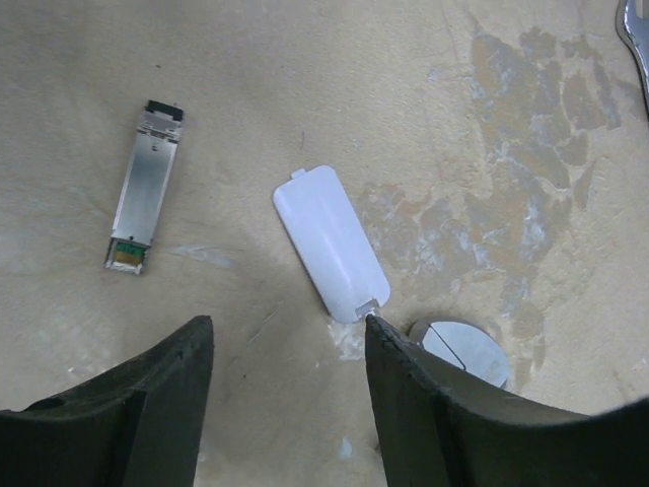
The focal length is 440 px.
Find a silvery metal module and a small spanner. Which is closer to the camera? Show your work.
Silvery metal module: pixel (159, 126), depth ~ 14.5 cm
Small spanner: pixel (637, 27), depth ~ 20.9 cm
Comparison: 14.5 < 20.9
Closer to the camera: silvery metal module
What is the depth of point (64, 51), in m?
0.146
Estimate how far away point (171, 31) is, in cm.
15.5
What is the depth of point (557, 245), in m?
0.210
